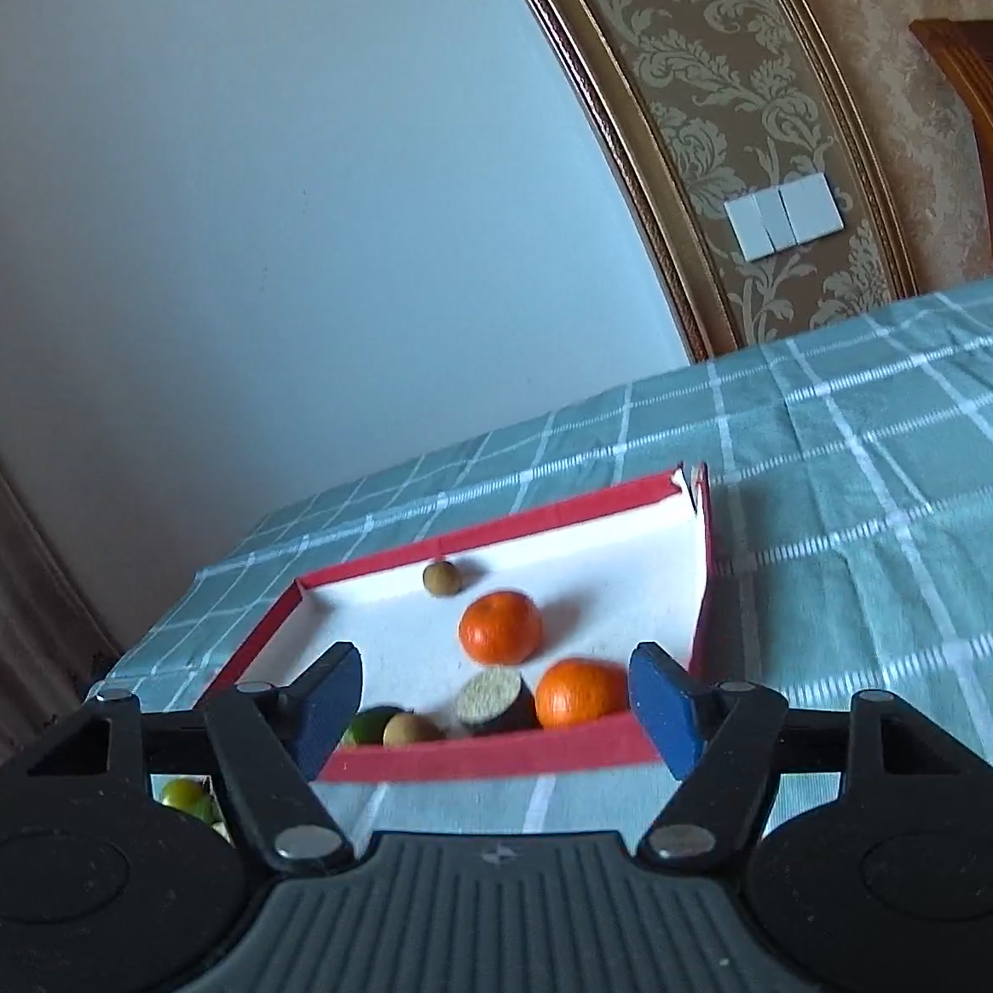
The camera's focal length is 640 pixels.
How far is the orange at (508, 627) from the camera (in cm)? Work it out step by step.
Actual size ≈ 4.4 cm
Edges: (458, 627), (542, 627)
Apparent size = 542 - 458 = 84 px
Distance from the camera = focal length × actual size / apparent size = 640 × 4.4 / 84 = 33.5 cm
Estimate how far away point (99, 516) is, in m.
1.046
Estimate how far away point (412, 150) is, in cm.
81.3
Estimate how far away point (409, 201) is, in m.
0.845
